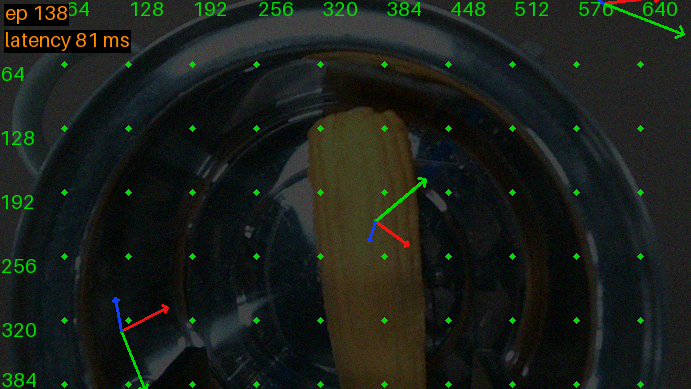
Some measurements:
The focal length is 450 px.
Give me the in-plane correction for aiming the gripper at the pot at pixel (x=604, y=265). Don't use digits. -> Right nine centimetres, up four centimetres.
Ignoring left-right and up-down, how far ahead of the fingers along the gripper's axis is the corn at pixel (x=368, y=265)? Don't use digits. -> Two centimetres.
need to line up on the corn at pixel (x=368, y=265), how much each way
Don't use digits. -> Right one centimetre, up three centimetres.
